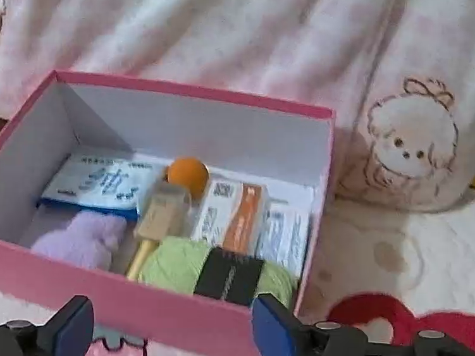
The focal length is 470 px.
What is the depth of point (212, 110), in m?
0.434
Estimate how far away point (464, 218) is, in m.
0.417
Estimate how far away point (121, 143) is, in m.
0.516
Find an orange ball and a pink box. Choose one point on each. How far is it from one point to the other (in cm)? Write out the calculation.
Orange ball: at (189, 174), depth ≈ 45.1 cm
Pink box: at (273, 142), depth ≈ 43.6 cm
Difference in the image plane ≈ 8.4 cm
Depth difference = 45.1 - 43.6 = 1.5 cm
Distance = √(difference in the image plane² + depth difference²) = √(8.4² + 1.5²) = 8.5 cm
